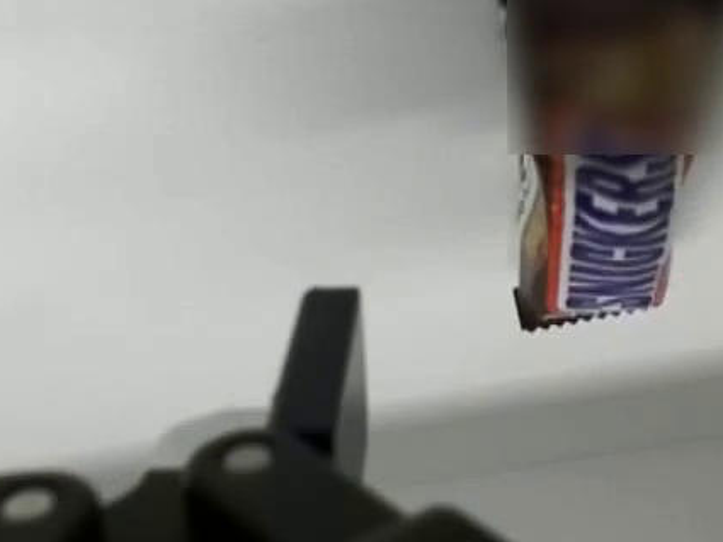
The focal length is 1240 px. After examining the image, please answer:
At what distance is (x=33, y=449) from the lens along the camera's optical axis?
372 mm

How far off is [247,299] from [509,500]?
163mm

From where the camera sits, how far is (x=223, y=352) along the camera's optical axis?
31.2cm

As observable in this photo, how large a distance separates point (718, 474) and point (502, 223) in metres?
0.179

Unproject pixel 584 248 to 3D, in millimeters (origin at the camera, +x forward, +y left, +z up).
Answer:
(207, -38, 4)

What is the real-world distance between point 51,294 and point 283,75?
0.324ft

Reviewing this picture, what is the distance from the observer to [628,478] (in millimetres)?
401

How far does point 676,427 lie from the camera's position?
385 mm

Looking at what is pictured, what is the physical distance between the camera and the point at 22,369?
316 mm

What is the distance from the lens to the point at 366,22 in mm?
190

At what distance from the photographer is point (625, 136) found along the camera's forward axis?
0.179 metres

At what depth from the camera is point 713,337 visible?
1.048 ft

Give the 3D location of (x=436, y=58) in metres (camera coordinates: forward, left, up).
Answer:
(0.200, -0.012, 0.035)

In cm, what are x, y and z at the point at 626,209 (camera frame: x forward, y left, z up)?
(19.7, -4.3, 1.0)

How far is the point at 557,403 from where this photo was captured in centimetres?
35.7

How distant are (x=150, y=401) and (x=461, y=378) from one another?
3.30 inches

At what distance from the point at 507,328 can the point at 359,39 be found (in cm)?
12.8
